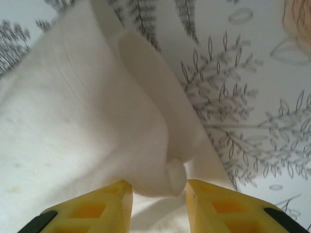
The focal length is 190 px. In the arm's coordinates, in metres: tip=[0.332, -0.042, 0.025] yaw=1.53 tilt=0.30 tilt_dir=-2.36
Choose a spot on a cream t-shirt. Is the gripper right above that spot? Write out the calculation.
Cream t-shirt: at (73, 111)
Going straight down, the gripper lands at: (159, 188)
Offset right in the image ~ -0.041 m
Offset up in the image ~ 0.038 m
Image right, in the arm's axes = (cos(yaw), sin(yaw)) = (cos(1.53), sin(1.53)) = (0.041, 0.999)
Image up, in the arm's axes = (-sin(yaw), cos(yaw)) = (-0.999, 0.041)
Move = offset right * image right + offset up * image up = -0.041 * (0.041, 0.999) + 0.038 * (-0.999, 0.041) = (-0.040, -0.039) m
Goal = tip + move = (0.332, -0.042) + (-0.040, -0.039) = (0.292, -0.081) m
Distance to move = sqrt((-0.040)**2 + (-0.039)**2) = 0.056 m
Lined up (within 0.02 m)? 0.056 >= 0.02, so no
